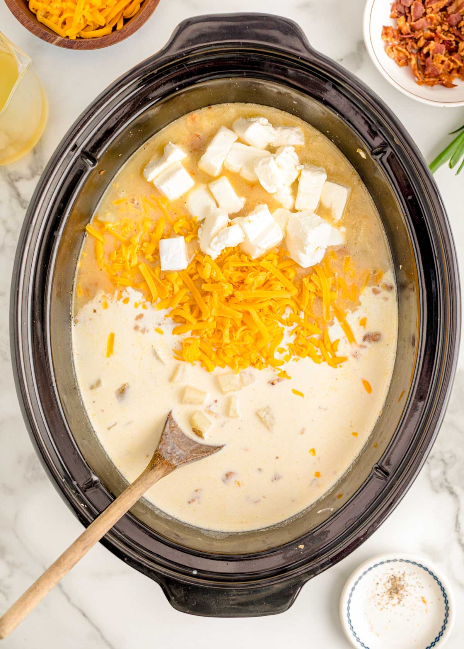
Query: how far away is the creamy potato soup located at 234,314 from the camera in this shot
Tell me briefly.
Result: The depth is 17.0 inches.
Query: Say the depth of the cream cheese cube located at 309,237. Tell me briefly.
Result: Close to 17.0 inches.
Query: What's the camera depth reading for the crockpot handle located at 239,33? Tell me briefly.
Result: The depth is 16.3 inches.
